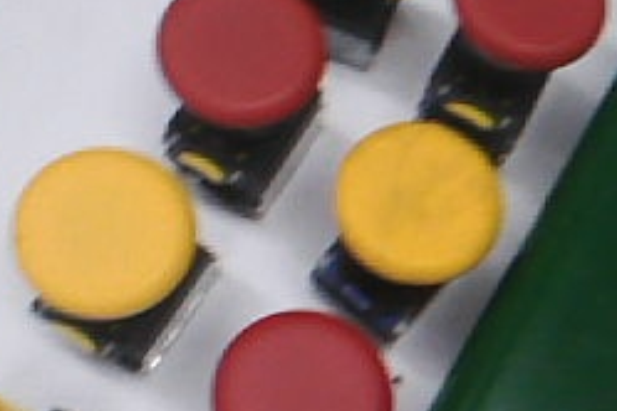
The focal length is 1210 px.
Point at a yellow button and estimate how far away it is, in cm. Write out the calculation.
Pixel: (420, 196)
Endpoints: (338, 203), (504, 203)
Size in the image = 504 − 338 = 166 px
Actual size ≈ 3.7 cm
Depth = focal length × actual size ÷ size in the image = 1210 × 3.7 ÷ 166 = 27.0 cm
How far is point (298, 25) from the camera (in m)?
0.277
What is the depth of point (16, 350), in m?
0.323
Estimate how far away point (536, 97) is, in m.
0.327
